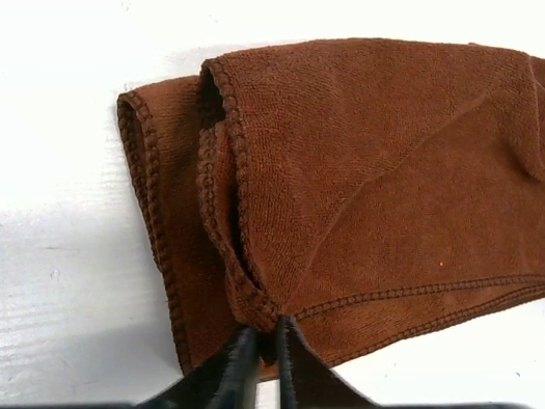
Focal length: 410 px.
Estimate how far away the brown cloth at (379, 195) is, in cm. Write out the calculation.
Actual span ≈ 14.3 cm
Endpoints: (360, 39), (398, 339)
Span in the image = √((398 − 360)² + (339 − 39)²) = 302 px
Distance from the camera = focal length × actual span / span in the image = 410 × 14.3 / 302 = 19.4 cm
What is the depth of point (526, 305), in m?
0.28
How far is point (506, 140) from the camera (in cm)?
22.7
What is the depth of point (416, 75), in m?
0.18
